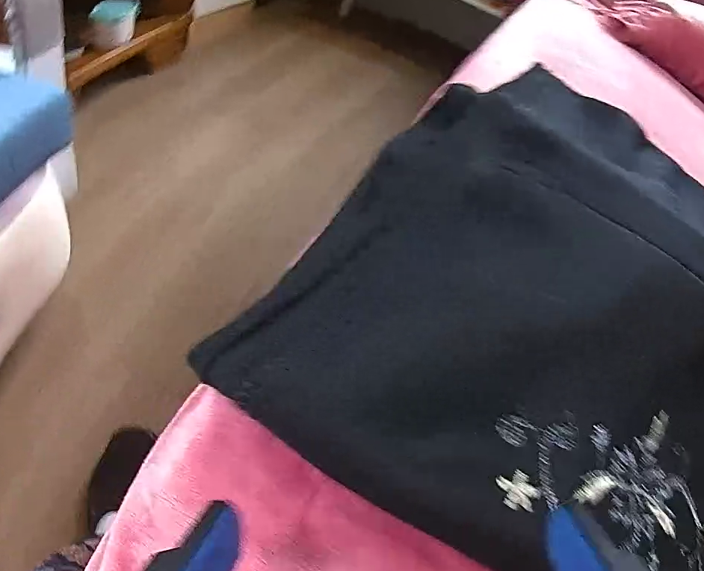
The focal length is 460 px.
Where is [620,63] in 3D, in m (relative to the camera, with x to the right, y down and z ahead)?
(0.392, -0.366, 0.559)

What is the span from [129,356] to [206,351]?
525 millimetres

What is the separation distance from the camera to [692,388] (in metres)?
0.174

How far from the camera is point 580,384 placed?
160mm

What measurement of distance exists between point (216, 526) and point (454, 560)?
0.264 feet

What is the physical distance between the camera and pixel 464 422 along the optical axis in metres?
0.141

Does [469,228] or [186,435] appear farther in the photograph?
[469,228]

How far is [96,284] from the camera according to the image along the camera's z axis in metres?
0.639

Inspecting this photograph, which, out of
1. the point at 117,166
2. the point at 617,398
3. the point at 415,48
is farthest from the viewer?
the point at 415,48

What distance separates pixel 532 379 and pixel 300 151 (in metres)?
0.856

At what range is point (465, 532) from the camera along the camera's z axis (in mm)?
124

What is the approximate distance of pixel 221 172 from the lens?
2.769ft

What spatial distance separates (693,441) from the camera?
0.527 feet

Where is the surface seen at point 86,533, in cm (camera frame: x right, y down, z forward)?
(-34.3, 28.5, 43.9)

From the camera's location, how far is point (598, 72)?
0.469 meters

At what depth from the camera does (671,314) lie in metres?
0.188

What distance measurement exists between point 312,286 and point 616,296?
0.451ft

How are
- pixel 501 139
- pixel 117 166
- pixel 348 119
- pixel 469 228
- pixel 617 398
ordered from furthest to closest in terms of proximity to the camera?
pixel 348 119 → pixel 117 166 → pixel 501 139 → pixel 469 228 → pixel 617 398

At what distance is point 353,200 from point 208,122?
0.850 meters

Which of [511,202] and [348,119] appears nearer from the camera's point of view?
[511,202]

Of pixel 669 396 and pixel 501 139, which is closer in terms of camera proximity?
pixel 669 396

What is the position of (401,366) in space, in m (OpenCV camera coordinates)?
(0.016, 0.027, 0.148)
